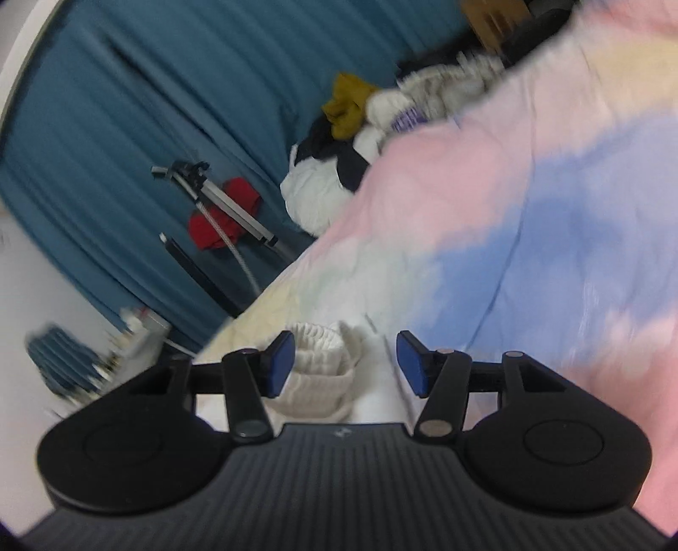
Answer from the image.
Guess how far the spot at column 593, row 146 is from the lens. Round it. Write numbers in words.
=> Ten inches
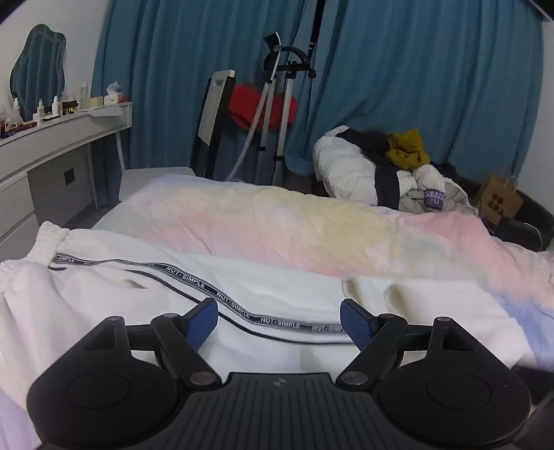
Guess how far the pastel quilt @ column 311, row 225 is from the lens. Round it. Write numbers in words.
=> Twenty inches
